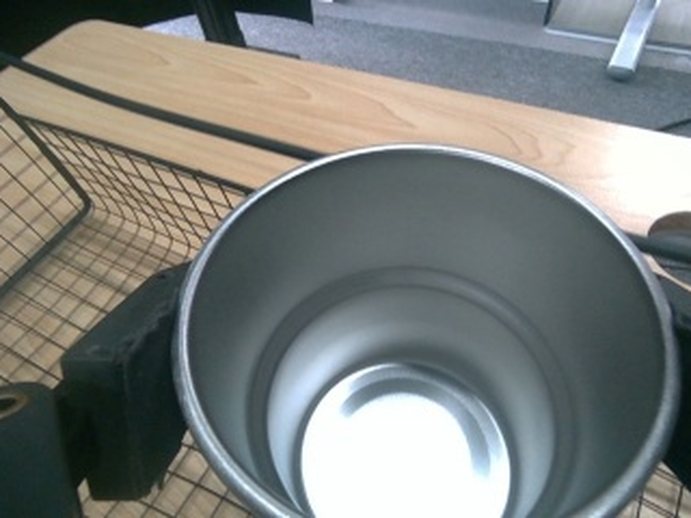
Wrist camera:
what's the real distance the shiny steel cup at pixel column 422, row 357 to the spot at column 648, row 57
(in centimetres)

167.8 cm

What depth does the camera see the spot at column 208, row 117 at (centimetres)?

34.7 cm

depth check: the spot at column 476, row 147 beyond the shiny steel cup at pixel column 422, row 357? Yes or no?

Yes

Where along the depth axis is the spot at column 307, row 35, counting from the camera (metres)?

1.708 m

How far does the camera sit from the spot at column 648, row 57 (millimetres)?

1383 mm

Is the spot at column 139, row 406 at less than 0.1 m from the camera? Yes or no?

Yes

